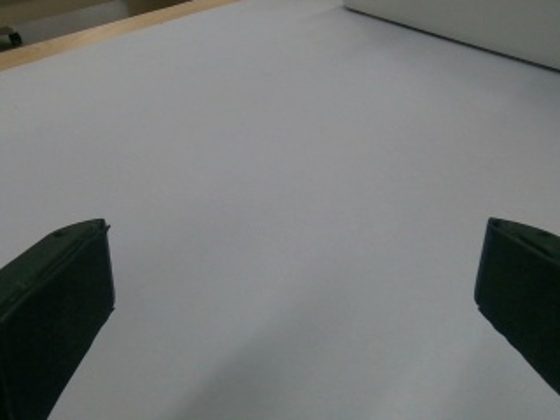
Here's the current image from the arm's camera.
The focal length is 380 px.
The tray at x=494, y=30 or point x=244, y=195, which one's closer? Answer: point x=244, y=195
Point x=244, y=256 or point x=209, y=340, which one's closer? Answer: point x=209, y=340
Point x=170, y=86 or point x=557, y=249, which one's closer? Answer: point x=557, y=249
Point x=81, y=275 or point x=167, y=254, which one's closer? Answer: point x=81, y=275
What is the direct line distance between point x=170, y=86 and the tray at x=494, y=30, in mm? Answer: 296
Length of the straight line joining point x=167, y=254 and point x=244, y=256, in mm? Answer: 38
